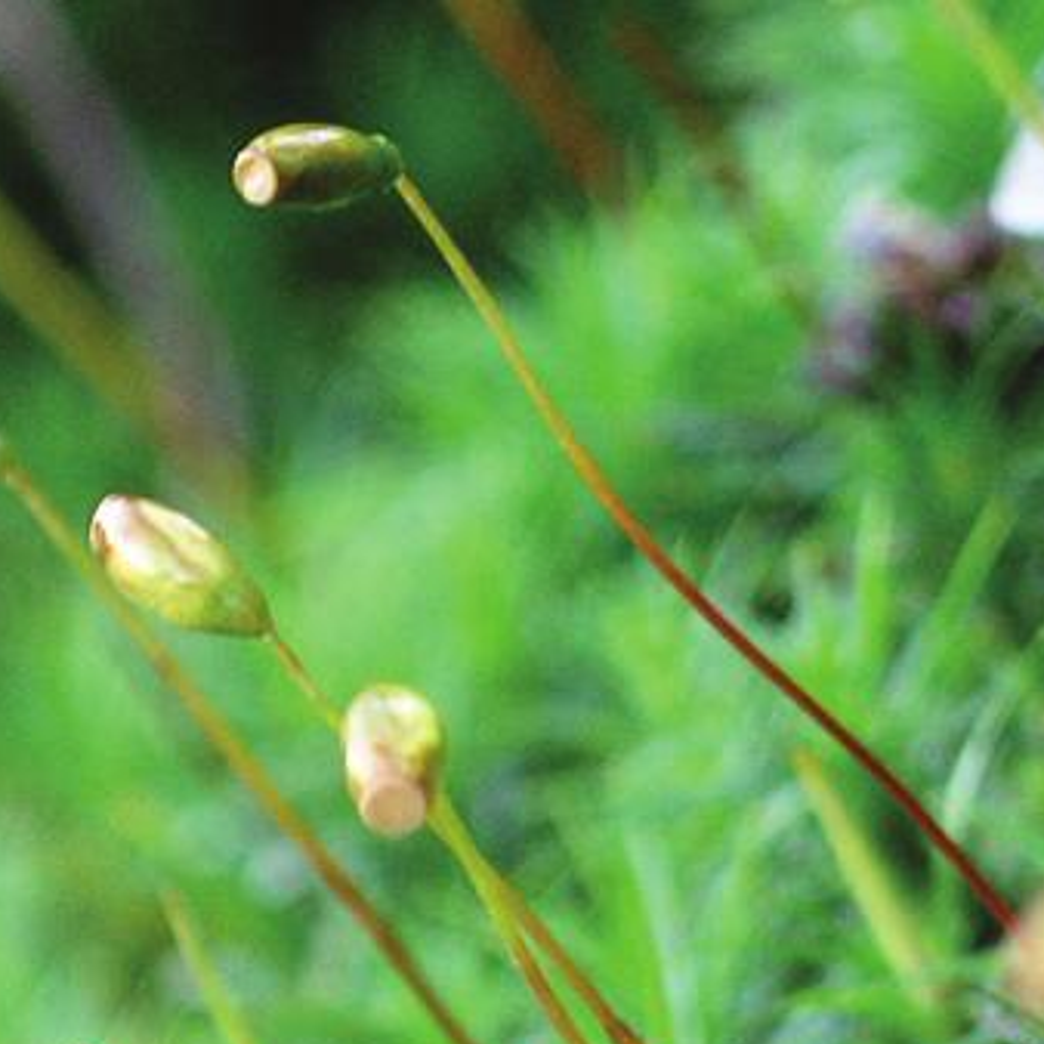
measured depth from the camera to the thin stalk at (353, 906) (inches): 2.8
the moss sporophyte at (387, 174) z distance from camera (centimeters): 6.6
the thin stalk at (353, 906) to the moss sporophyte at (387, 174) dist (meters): 0.016
